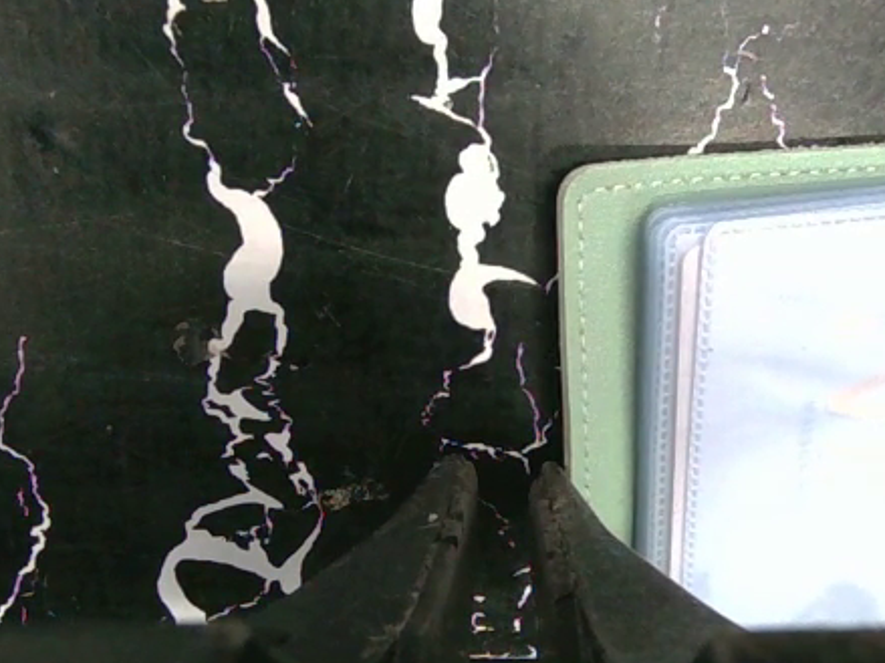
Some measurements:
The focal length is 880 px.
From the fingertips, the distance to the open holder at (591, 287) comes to 3.8 cm.
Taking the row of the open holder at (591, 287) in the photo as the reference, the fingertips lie below it.
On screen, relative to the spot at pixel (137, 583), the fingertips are higher.
